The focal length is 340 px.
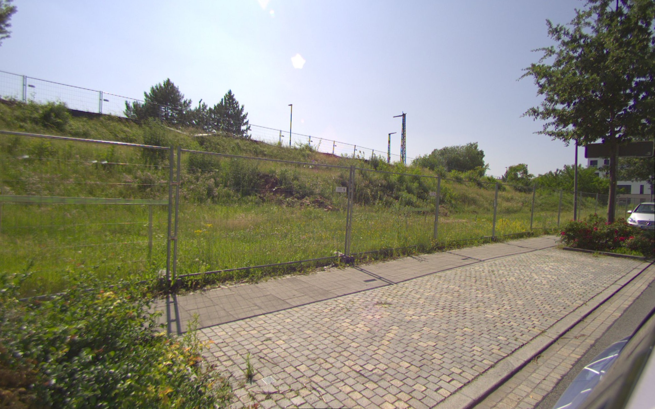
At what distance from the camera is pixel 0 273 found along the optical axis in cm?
398

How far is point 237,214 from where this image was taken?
11.9 meters

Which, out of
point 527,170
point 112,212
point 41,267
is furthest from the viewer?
point 527,170

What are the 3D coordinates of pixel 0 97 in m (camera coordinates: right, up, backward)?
(-16.80, 5.15, -17.66)

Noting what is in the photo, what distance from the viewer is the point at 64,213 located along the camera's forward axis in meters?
8.11

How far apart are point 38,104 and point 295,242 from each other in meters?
19.4

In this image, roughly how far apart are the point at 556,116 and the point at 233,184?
42.4 ft

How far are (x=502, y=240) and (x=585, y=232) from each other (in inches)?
89.5

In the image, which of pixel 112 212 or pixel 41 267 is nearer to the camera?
pixel 41 267

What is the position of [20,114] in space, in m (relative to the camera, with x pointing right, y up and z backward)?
(-15.54, 4.29, -17.42)

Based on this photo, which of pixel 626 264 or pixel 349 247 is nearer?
pixel 349 247

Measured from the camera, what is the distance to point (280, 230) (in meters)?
9.39

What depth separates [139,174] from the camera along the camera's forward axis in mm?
12805

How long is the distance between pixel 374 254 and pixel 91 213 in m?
6.90

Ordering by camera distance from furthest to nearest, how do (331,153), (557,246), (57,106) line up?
1. (331,153)
2. (57,106)
3. (557,246)

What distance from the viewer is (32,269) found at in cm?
415

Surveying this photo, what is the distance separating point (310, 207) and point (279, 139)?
16967mm

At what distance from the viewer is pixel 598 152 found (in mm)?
12074

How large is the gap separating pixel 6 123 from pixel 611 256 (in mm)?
24781

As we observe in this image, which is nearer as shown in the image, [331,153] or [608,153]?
[608,153]

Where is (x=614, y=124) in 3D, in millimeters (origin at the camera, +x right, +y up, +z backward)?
(8963, 2241, -10399)

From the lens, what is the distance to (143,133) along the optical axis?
15.6 metres

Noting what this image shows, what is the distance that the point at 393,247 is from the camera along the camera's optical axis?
314 inches
